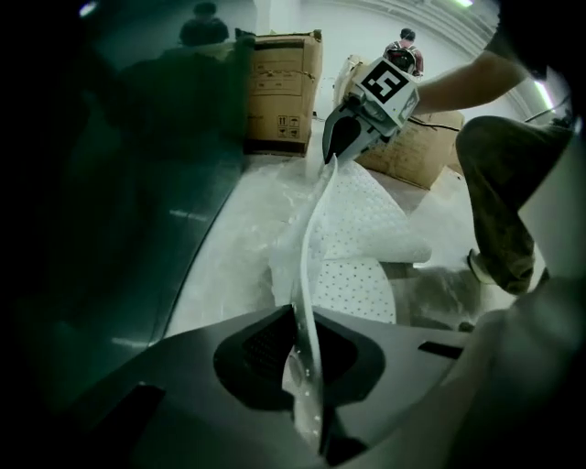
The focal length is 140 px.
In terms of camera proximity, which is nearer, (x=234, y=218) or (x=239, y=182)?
(x=234, y=218)

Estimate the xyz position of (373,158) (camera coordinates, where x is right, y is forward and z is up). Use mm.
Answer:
(395, 583, 375)

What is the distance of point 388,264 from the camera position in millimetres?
266

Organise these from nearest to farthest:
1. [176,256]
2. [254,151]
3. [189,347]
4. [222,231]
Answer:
[189,347] → [176,256] → [222,231] → [254,151]

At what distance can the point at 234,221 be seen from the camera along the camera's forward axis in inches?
13.11

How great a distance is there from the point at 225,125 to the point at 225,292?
14.64 inches

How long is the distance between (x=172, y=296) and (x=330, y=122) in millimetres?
420

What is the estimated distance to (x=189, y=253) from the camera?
9.24 inches

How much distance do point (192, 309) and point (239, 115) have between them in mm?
489

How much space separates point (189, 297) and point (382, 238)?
1.258ft

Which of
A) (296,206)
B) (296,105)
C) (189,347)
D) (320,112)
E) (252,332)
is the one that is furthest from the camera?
(320,112)

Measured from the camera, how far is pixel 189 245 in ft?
0.776

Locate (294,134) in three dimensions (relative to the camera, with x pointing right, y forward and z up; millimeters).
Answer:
(4, 562, 467)

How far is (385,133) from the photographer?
0.167 m

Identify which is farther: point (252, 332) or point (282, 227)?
point (282, 227)

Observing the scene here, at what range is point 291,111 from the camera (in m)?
0.484

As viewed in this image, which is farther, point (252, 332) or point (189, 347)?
point (252, 332)

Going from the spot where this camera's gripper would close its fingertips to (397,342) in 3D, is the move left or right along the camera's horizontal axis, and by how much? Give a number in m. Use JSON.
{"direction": "right", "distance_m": 0.039}

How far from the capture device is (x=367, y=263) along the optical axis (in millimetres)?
251

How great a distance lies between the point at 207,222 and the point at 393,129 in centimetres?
41.0

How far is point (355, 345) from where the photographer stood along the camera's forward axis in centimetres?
5.1

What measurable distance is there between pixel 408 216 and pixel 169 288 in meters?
0.701

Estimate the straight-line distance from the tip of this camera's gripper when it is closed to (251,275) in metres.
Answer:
0.173

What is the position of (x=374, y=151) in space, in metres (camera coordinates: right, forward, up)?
(0.388, 0.555, 0.400)

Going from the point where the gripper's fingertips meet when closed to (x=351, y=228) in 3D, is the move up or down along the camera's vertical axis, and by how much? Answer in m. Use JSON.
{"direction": "up", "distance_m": 0.064}

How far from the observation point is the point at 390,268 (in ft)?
0.853

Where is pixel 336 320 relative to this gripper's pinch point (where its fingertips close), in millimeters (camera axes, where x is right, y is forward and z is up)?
(19, -33, -1)
